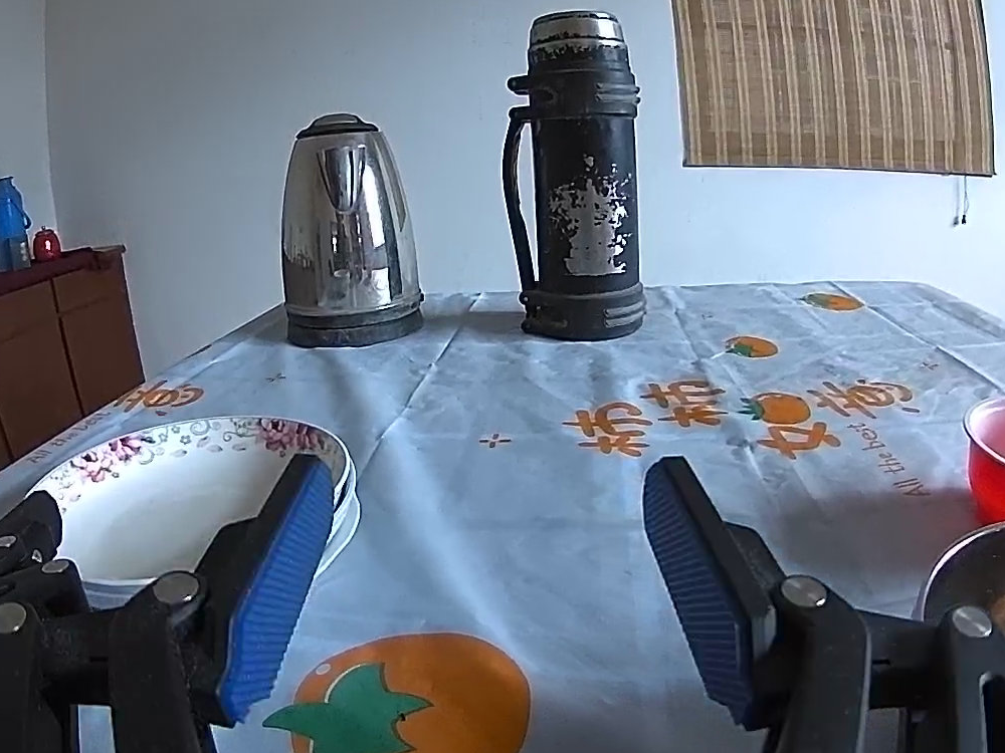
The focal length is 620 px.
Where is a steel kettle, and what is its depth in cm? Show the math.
Position in the image: (347, 219)
Edge pixels: (283, 235), (410, 224)
Size in the image = sqrt((410 - 283)**2 + (235 - 224)**2) = 127 px
Real size ~ 14.4 cm
Depth = focal length * real size / size in the image = 620 * 14.4 / 127 = 70.3 cm
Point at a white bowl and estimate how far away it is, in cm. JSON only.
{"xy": [146, 500], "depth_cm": 30.6}
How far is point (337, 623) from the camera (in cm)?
24.0
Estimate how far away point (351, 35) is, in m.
1.870
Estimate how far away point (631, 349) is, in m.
0.573
